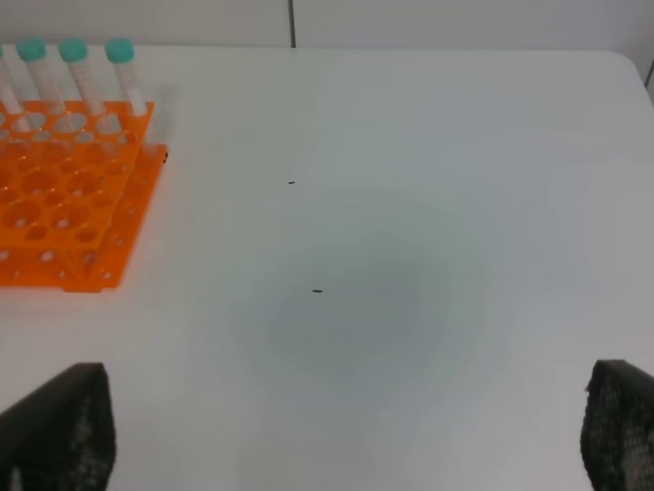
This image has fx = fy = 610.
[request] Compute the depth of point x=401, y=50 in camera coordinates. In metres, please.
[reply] It's 0.694 metres away.
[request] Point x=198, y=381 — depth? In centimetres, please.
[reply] 42.1 centimetres.
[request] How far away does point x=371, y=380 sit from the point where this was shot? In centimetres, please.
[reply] The depth is 41.6 centimetres.
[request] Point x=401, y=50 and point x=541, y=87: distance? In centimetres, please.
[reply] Straight line: 15.9 centimetres.
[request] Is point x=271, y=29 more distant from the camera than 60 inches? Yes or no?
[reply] no
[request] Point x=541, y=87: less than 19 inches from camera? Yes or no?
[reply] no
